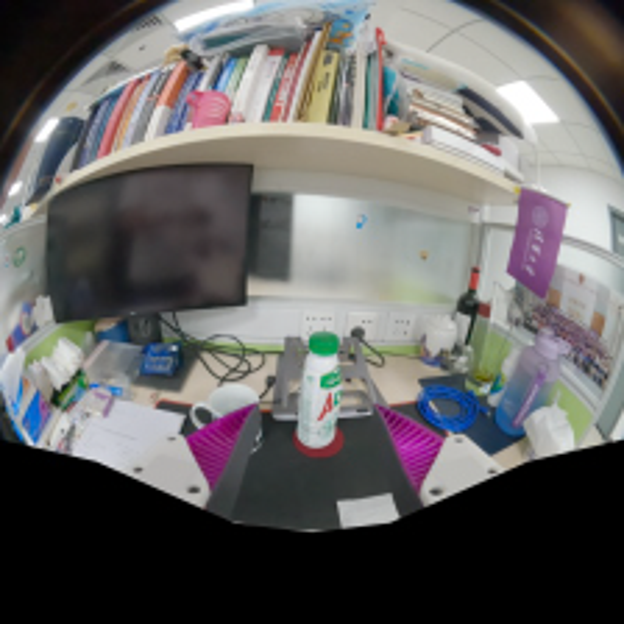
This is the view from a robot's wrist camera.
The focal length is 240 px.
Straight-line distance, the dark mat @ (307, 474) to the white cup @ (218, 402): 17.8 cm.
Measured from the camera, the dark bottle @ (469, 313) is 58.1 cm away.
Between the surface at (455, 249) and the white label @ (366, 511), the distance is 68.3 cm.
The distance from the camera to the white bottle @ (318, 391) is 31.9 cm.
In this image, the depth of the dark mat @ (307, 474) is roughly 31.0 cm.
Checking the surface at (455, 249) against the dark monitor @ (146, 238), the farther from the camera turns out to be the surface at (455, 249).
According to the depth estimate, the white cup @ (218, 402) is 33.9 cm from the camera.
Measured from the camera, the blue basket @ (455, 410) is 43.8 cm away.
